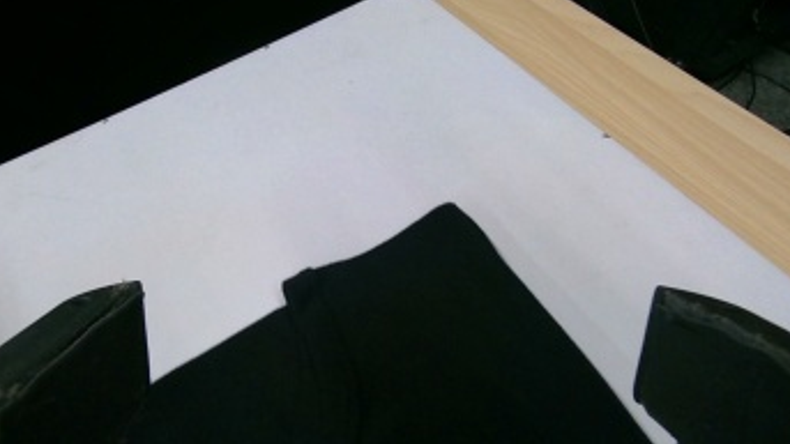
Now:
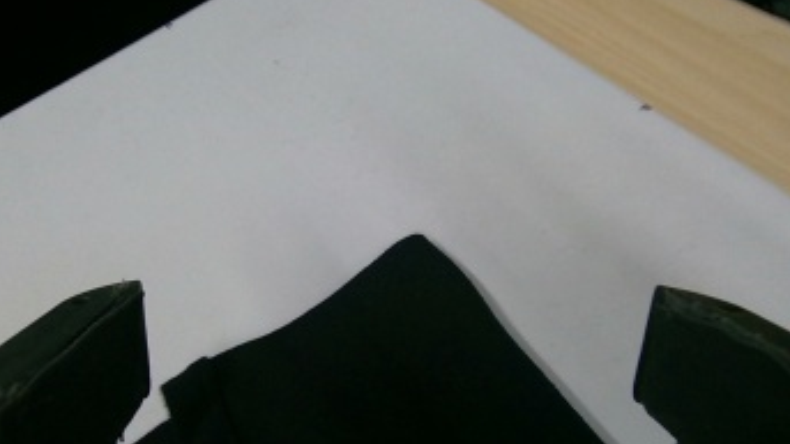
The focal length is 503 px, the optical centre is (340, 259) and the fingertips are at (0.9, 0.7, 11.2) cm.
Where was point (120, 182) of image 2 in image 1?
[235, 158]
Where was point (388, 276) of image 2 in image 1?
[431, 230]
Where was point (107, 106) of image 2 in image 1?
[222, 103]
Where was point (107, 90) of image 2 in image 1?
[221, 91]
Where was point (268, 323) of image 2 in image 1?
[345, 251]
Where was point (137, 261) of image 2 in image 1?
[251, 210]
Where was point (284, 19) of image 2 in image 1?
[355, 51]
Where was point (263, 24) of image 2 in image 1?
[340, 53]
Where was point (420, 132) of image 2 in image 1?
[453, 139]
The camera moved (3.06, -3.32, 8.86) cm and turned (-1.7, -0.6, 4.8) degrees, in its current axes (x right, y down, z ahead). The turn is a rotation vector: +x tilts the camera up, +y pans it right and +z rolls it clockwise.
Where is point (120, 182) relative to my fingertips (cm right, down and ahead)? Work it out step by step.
Same point in image 1: (235, 158)
Lens distortion: small
Without the rotation = (235, 158) rotated by (1.7, 0.6, -4.8) degrees = (231, 152)
Parallax in x = 231 - 120 = 111 px
Pixels from centre = 231 - 340 = -109 px
Depth = (focal length * move right - pixels from centre * move ahead) / parallax = (503 * 3.06 - (-109) * 8.86) / 111 = (1539.18 - (-965.74)) / 111 = 2504.92 / 111 = 22.6 cm
Right of the camera = (x - centre x) * depth / focal length = (120 - 340) * 22.6 / 503 = -9.9 cm
Down from the camera = (y - centre y) * depth / focal length = (182 - 259) * 22.6 / 503 = -3.5 cm
From the fingertips = (right, down, depth) - fingertips = (-9.9, -3.5, 22.6) - (0.9, 0.7, 11.2) = (-10.8, -4.2, 11.4) cm
Between the fingers? no
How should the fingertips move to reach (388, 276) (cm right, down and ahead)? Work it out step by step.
Same point in image 1: (431, 230)
Lens distortion: small
Without the rotation = (431, 230) rotated by (1.7, 0.6, -4.8) degrees = (433, 207)
Parallax in y = 207 - 276 = -69 px
Pixels from centre = 207 - 259 = -52 px
Depth = (focal length * move down - pixels from centre * move ahead) / parallax = (503 * (-3.32) - (-52) * 8.86) / (-69) = (-1669.96 - (-460.72)) / (-69) = -1209.24 / (-69) = 17.5 cm
Right of the camera = (x - centre x) * depth / focal length = (388 - 340) * 17.5 / 503 = 1.7 cm
Down from the camera = (y - centre y) * depth / focal length = (276 - 259) * 17.5 / 503 = 0.6 cm
From the fingertips = (right, down, depth) - fingertips = (1.7, 0.6, 17.5) - (0.9, 0.7, 11.2) = (0.8, -0.1, 6.3) cm
Between the fingers? no
